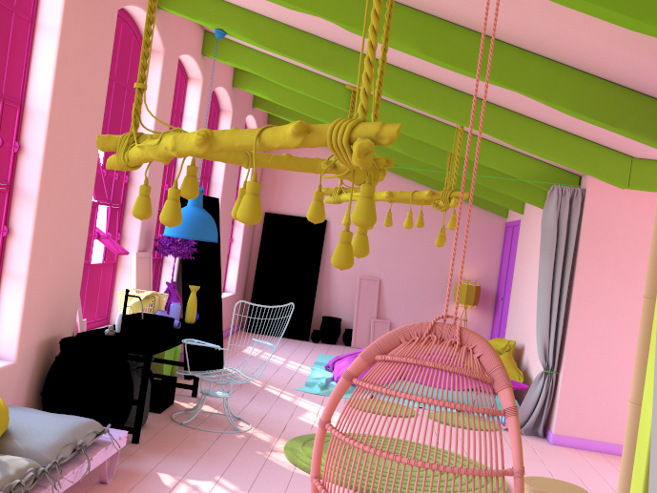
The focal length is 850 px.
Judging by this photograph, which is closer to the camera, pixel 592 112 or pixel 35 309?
pixel 592 112

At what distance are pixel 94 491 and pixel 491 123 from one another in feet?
15.0

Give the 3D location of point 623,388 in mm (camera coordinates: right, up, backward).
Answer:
(3119, -1507, -9265)

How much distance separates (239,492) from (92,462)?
119cm

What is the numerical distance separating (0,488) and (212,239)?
396cm

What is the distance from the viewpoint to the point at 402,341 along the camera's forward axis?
331 cm

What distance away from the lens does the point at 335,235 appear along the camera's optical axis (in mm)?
15506

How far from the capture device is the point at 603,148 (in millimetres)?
7613

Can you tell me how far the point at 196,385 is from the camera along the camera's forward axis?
8950 millimetres

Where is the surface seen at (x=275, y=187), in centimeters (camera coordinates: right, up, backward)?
(-99, 109, -1558)

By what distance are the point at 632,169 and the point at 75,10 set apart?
487cm

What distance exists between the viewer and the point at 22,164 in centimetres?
585

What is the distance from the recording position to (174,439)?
7.16 meters

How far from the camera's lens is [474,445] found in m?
3.00

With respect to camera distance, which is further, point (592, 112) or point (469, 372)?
point (592, 112)

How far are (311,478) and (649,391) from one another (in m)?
1.29

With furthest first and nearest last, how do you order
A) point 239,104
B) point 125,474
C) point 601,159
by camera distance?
point 239,104
point 601,159
point 125,474

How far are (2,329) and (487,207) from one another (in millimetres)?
10715

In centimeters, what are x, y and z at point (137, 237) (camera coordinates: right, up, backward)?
(-193, 9, -844)

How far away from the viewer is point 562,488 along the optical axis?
4.19 meters

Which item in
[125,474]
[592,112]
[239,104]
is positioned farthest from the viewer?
[239,104]

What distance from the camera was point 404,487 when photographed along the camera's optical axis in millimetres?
6599

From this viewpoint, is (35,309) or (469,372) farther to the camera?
(35,309)
